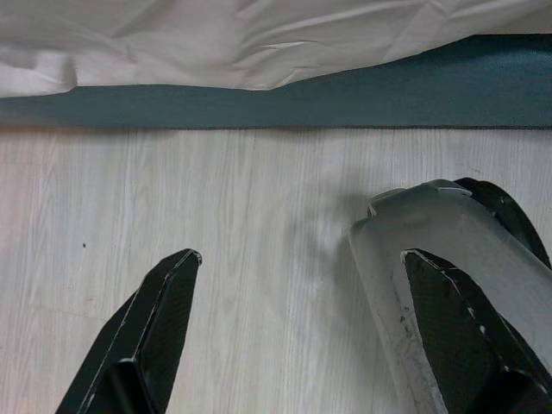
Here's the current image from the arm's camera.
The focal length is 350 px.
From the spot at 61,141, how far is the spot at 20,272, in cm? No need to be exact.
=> 23 cm
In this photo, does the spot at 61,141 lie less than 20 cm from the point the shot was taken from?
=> no
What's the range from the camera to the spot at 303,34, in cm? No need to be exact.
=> 19 cm
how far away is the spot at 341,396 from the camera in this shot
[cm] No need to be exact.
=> 46 cm
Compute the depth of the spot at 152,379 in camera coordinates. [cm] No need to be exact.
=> 7 cm
